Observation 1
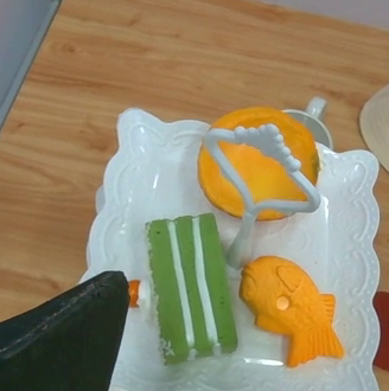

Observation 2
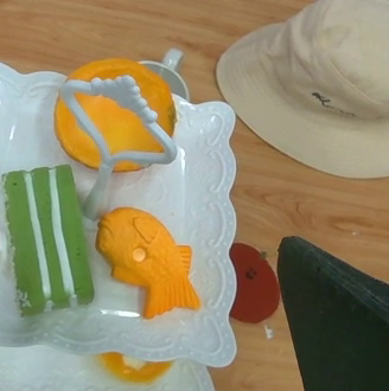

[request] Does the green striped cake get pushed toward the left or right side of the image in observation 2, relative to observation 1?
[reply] left
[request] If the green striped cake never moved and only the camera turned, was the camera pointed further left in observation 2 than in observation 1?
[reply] no
